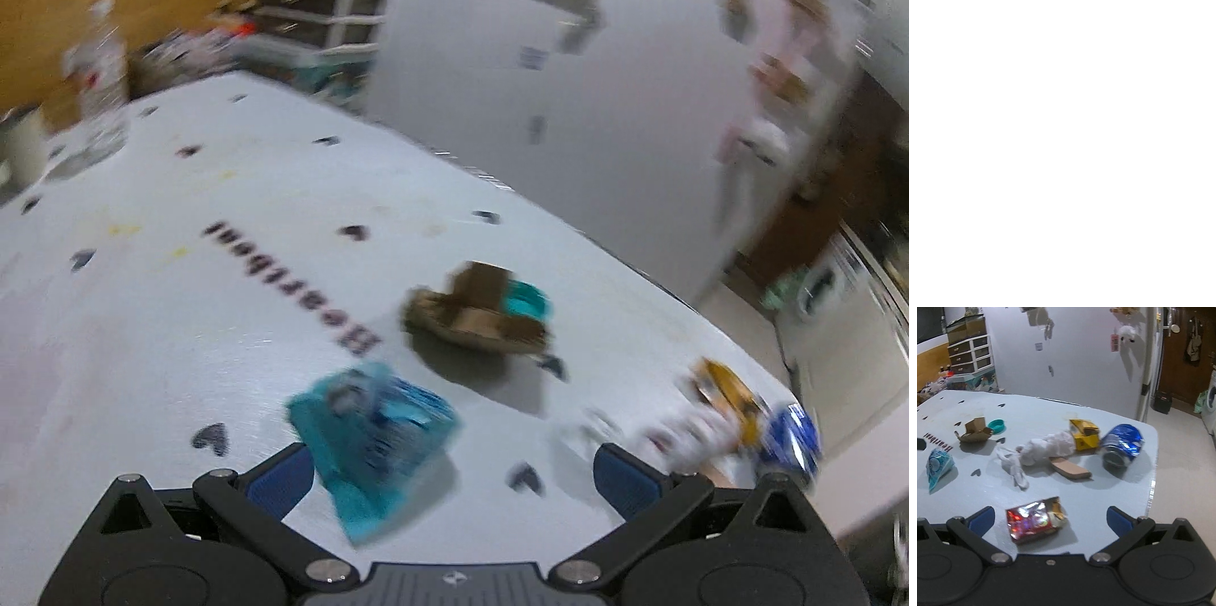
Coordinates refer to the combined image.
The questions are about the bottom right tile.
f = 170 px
The crushed blue can at (1121, 445) has a depth from the camera of 301 millimetres.
Out of the yellow box at (1084, 433) and the white table at (1039, 412), the one further from the camera is the white table.
The longest side of the shiny red wrapper box at (1034, 518) is approximately 88 millimetres.
Seen from the camera, the shiny red wrapper box at (1034, 518) lies at a depth of 246 millimetres.
